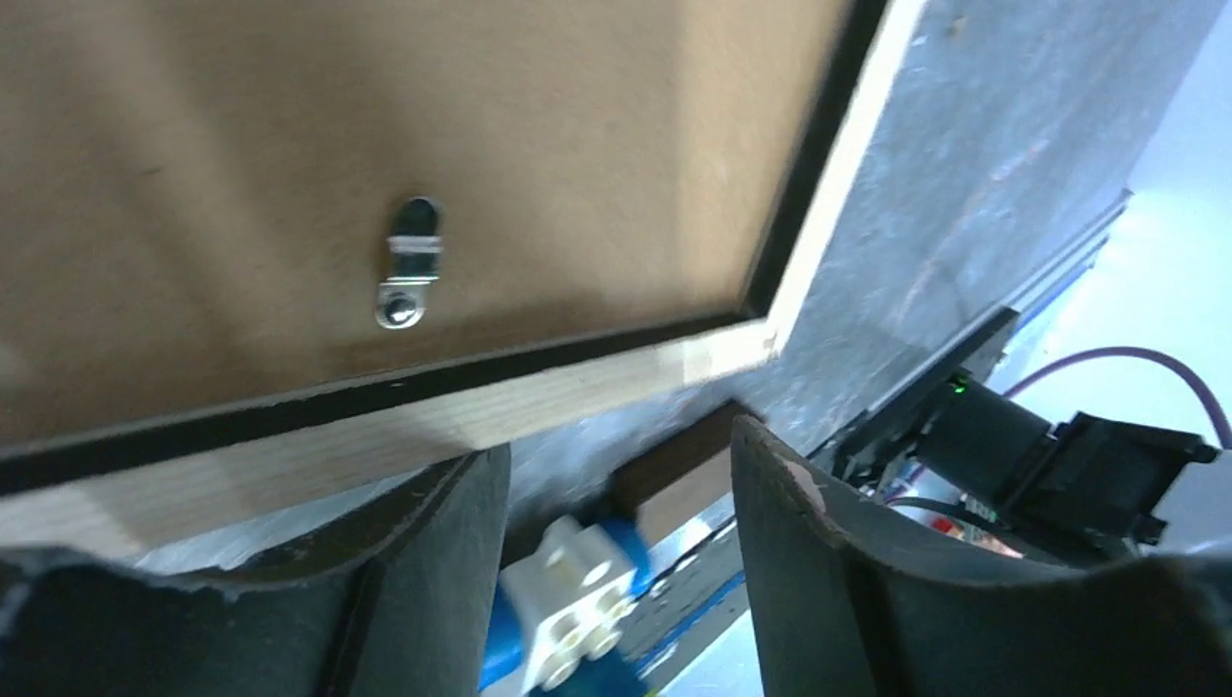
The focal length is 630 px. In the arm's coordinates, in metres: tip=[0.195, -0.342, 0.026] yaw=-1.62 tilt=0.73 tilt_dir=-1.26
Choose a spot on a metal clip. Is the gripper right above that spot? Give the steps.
Metal clip: at (413, 235)
Going straight down, the gripper lands at: (591, 407)
Error right in the image ≈ -0.033 m
Error up in the image ≈ 0.054 m
Image right, in the arm's axes = (cos(yaw), sin(yaw)) = (cos(-1.62), sin(-1.62)) = (-0.049, -0.999)
Image up, in the arm's axes = (-sin(yaw), cos(yaw)) = (0.999, -0.049)
Move = error right * image right + error up * image up = -0.033 * (-0.049, -0.999) + 0.054 * (0.999, -0.049) = (0.056, 0.030) m
New position = tip + move = (0.195, -0.342) + (0.056, 0.030) = (0.251, -0.312) m
Distance to move = sqrt(0.056^2 + 0.030^2) = 0.064 m
Lined up (within 0.02 m)? 0.064 >= 0.02, so no
